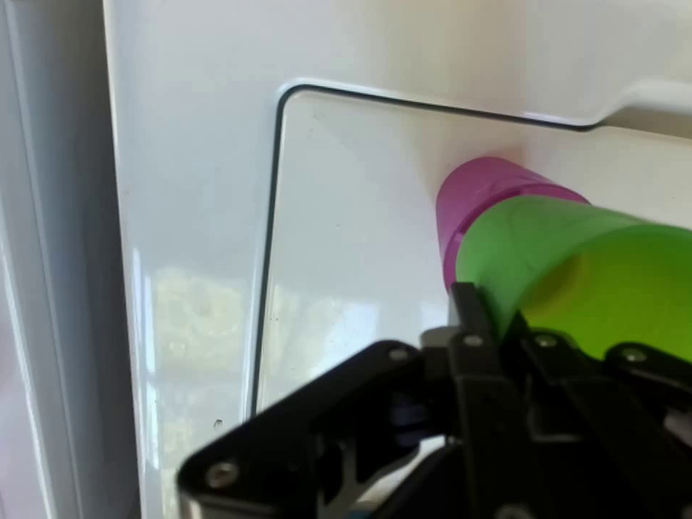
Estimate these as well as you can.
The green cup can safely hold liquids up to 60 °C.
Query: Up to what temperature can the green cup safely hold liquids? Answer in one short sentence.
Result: The green cup can safely hold liquids up to 60 °C.
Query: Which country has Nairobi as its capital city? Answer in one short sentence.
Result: Nairobi is the capital of Kenya.
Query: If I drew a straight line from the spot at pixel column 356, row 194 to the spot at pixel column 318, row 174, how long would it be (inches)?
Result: I'd say 1.0 inches.
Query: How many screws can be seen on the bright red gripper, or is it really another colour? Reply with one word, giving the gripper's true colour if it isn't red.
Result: Black
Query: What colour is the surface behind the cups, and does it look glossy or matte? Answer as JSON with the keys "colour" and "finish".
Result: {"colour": "white", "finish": "glossy"}
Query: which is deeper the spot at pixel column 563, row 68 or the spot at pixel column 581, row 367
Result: The spot at pixel column 563, row 68, I'd say.
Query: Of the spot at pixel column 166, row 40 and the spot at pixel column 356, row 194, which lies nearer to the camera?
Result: The spot at pixel column 166, row 40 is in front.
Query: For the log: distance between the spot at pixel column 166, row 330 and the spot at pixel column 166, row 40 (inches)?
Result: Around 7.2 inches, point to point.
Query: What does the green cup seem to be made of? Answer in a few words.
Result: Smooth, coloured plastic
